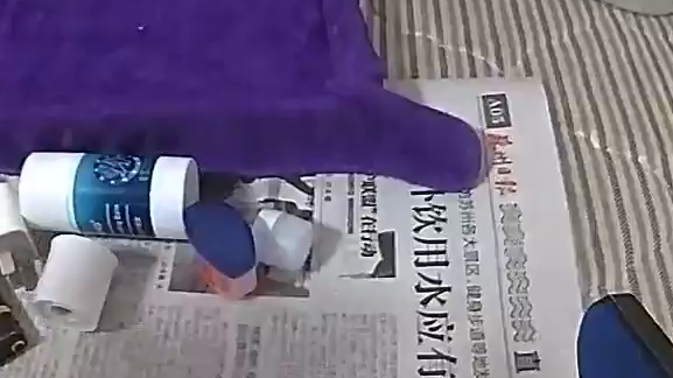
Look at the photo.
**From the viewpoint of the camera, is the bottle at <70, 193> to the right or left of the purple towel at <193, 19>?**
left

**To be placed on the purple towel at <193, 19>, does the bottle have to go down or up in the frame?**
up

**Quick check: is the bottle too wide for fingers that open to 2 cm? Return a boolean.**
True

